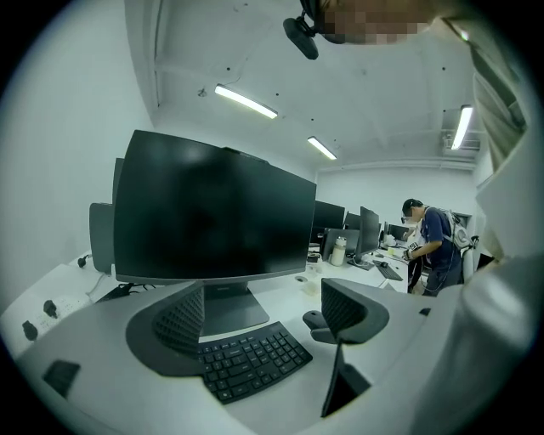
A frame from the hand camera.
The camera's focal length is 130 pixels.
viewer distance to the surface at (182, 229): 0.8 ft
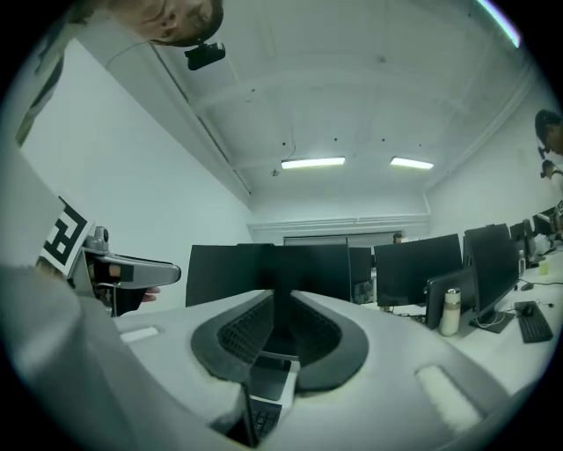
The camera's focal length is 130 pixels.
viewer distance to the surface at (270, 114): 6.3 ft
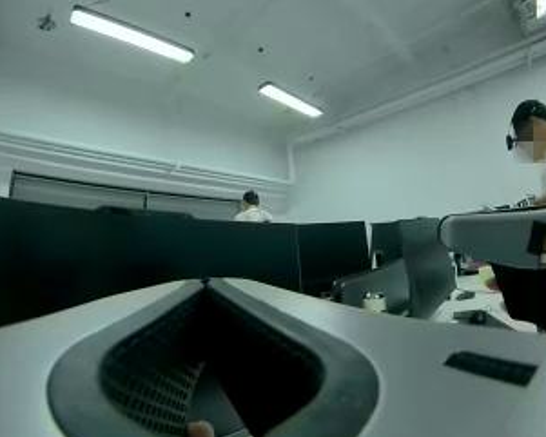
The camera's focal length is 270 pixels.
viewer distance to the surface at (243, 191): 14.3 ft
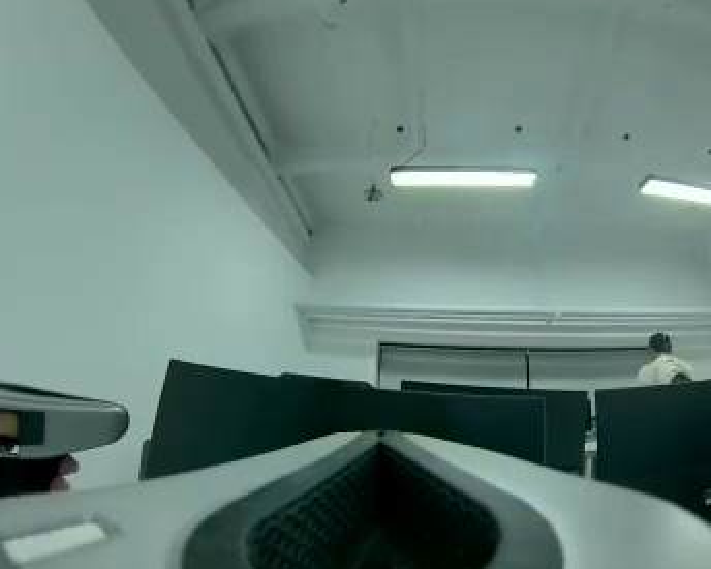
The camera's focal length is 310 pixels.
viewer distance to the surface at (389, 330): 11.1 ft
